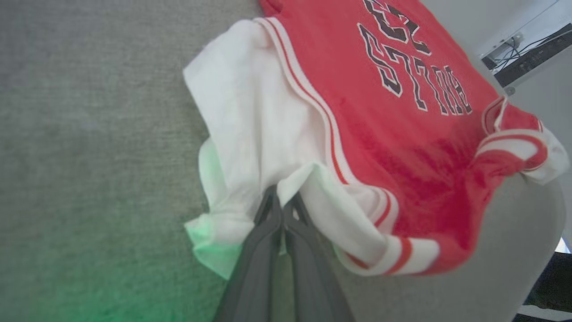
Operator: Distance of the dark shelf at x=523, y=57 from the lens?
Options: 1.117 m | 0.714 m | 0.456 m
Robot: 1.117 m
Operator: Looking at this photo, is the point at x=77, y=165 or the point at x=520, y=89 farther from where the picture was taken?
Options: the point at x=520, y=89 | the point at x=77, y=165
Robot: the point at x=520, y=89
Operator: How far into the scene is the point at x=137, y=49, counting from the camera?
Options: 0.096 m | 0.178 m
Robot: 0.096 m
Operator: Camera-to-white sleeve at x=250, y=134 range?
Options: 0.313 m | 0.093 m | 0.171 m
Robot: 0.093 m
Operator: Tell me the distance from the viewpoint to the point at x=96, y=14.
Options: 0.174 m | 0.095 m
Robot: 0.095 m
